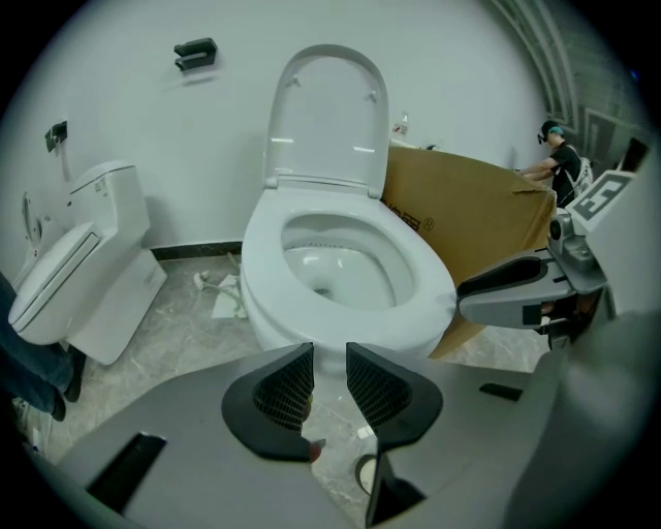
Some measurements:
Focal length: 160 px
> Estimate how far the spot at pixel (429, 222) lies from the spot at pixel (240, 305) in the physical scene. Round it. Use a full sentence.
The distance separating the spot at pixel (240, 305) and the spot at pixel (429, 222) is roughly 73 centimeters.
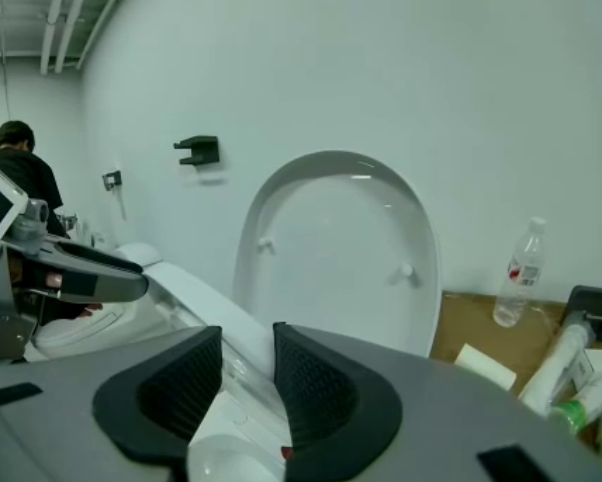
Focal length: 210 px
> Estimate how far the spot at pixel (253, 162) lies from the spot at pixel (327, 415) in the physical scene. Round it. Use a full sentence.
The distance separating the spot at pixel (327, 415) and the spot at pixel (253, 162) is roughly 68 centimeters.
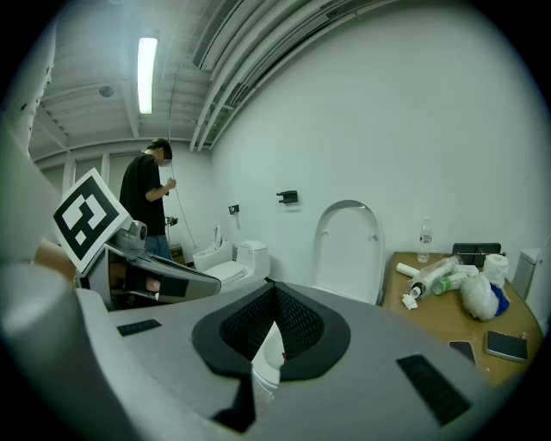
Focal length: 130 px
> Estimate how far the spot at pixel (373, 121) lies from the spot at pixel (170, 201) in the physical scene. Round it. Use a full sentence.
The distance separating the spot at pixel (170, 201) and the spot at pixel (373, 121) is roughly 316 centimeters.
